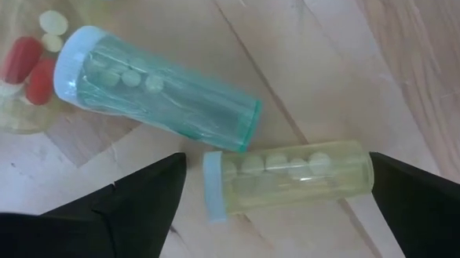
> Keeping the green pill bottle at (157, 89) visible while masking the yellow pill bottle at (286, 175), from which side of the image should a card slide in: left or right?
right
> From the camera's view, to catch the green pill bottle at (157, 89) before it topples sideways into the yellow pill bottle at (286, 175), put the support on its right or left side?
right
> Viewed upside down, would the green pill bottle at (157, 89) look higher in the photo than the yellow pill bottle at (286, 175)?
no
